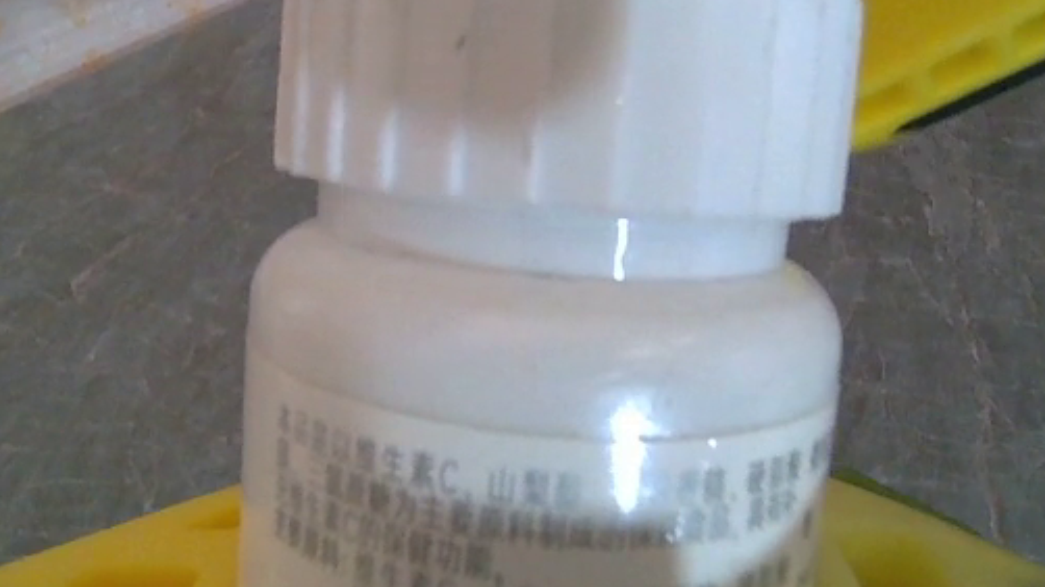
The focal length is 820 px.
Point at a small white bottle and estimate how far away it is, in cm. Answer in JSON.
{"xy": [544, 352], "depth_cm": 4.9}
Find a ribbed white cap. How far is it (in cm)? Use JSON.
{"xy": [604, 65], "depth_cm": 4.4}
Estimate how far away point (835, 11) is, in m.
0.054
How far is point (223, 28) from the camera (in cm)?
50.0
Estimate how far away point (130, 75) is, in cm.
45.7
